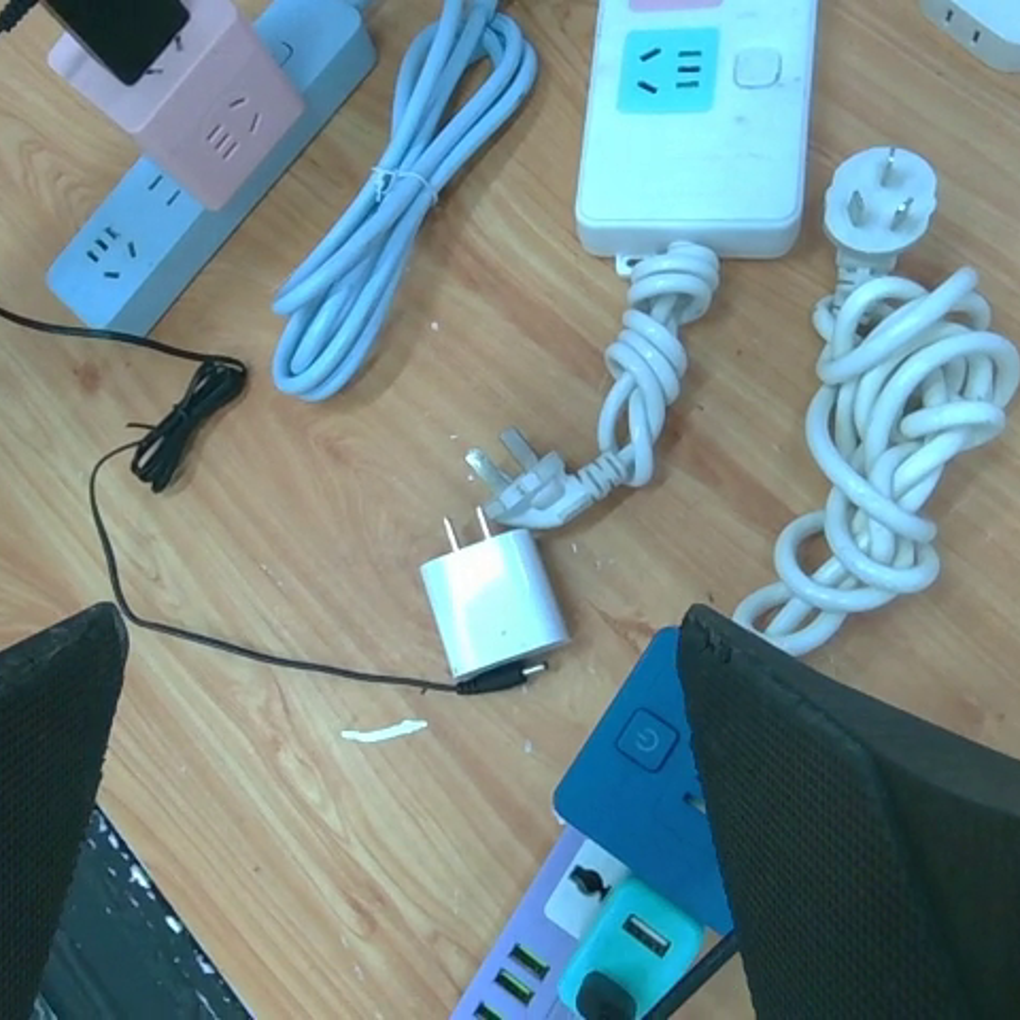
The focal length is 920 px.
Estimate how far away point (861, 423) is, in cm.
29.4
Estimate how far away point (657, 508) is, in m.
0.335
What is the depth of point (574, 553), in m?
0.340
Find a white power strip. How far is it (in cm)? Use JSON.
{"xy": [704, 62], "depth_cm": 32.9}
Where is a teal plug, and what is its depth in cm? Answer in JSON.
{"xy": [634, 955], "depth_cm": 23.9}
